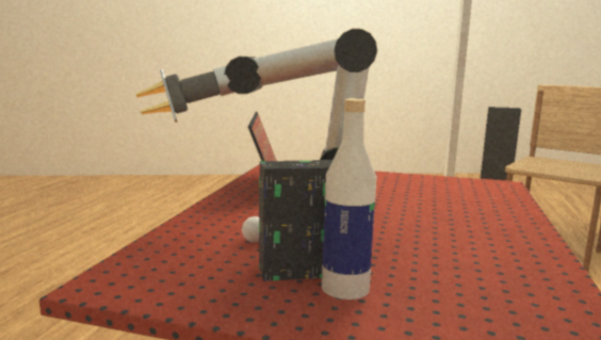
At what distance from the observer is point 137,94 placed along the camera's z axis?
3.560 feet

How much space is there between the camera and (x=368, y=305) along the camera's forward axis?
2.475 feet

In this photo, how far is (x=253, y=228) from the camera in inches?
38.02

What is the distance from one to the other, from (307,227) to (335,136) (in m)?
0.274

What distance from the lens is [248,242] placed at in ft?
3.251

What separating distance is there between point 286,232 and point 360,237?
0.127 meters

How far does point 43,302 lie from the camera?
2.407 ft

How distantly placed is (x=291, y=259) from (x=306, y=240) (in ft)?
0.133

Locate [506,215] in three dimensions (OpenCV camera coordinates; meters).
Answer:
(0.488, 0.110, 1.216)

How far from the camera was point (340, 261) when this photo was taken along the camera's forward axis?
760mm

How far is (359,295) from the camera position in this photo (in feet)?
2.542

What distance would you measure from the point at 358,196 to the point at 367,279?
0.459 feet

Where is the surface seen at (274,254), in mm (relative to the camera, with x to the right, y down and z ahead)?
(-43, 138, 813)

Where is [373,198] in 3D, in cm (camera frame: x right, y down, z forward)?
(10.9, 4.4, 75.5)

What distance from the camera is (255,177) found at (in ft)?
5.009

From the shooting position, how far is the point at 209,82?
1087 mm
